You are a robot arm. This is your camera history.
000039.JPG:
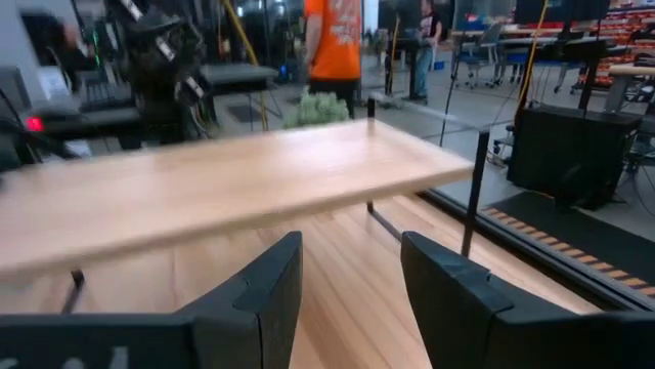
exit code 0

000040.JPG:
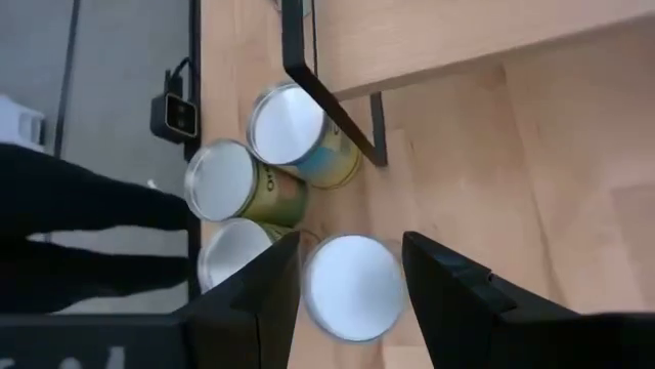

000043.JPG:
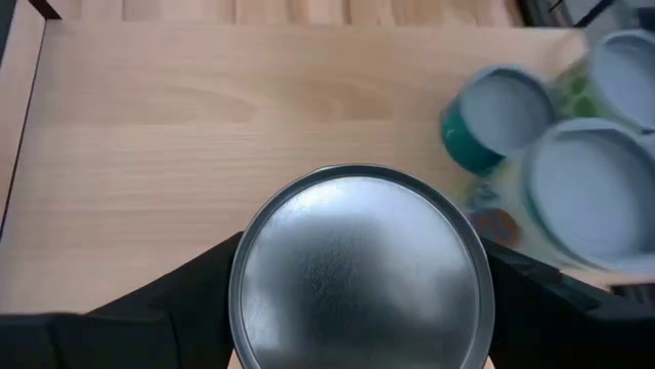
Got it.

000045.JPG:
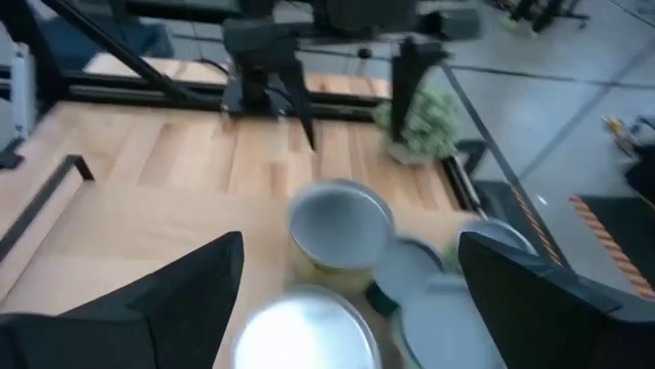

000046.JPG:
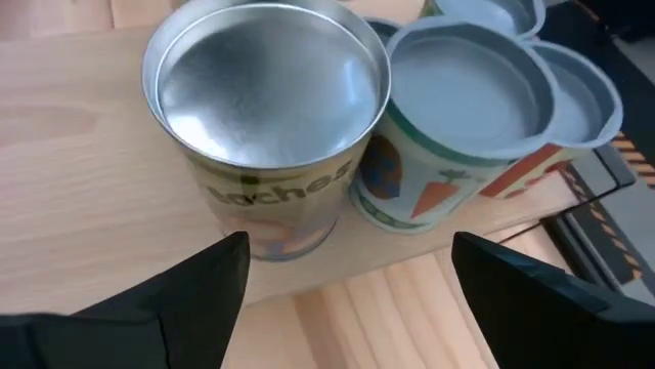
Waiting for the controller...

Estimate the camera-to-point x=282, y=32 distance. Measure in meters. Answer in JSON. {"estimate_m": 0.10}
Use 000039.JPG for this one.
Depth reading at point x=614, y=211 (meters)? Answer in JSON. {"estimate_m": 2.02}
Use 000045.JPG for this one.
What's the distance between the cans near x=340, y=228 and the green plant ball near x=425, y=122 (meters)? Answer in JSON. {"estimate_m": 0.37}
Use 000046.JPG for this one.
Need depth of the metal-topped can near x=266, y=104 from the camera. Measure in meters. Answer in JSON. {"estimate_m": 0.09}
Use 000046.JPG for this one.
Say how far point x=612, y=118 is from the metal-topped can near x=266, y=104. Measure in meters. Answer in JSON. {"estimate_m": 0.16}
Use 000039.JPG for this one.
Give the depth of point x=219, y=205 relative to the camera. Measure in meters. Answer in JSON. {"estimate_m": 0.25}
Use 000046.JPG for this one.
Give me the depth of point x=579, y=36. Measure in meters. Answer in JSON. {"estimate_m": 1.79}
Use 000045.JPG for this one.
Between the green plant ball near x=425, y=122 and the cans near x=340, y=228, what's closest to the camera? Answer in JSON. {"estimate": "cans"}
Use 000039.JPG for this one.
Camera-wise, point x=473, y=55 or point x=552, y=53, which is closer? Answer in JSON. {"estimate": "point x=552, y=53"}
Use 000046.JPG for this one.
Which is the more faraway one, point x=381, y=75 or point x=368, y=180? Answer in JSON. {"estimate": "point x=368, y=180"}
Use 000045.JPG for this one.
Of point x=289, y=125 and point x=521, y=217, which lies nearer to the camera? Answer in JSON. {"estimate": "point x=289, y=125"}
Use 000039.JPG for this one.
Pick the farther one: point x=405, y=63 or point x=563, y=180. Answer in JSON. {"estimate": "point x=405, y=63"}
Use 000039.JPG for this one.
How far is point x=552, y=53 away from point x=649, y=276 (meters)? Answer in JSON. {"estimate_m": 1.66}
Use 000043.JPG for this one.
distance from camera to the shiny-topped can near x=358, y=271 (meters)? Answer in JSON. {"estimate_m": 0.08}
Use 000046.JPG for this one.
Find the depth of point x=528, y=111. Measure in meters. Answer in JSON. {"estimate_m": 0.12}
